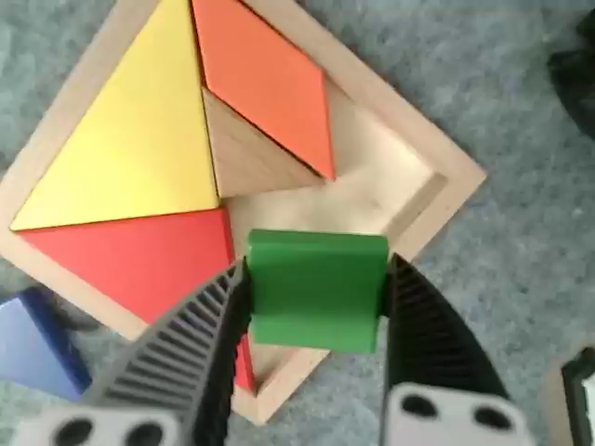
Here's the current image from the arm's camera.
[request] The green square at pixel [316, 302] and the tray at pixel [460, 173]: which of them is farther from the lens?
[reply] I'd go with the tray.
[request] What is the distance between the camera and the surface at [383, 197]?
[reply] That's 5.6 inches.
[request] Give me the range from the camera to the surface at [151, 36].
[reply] Roughly 4.7 inches from the viewpoint.
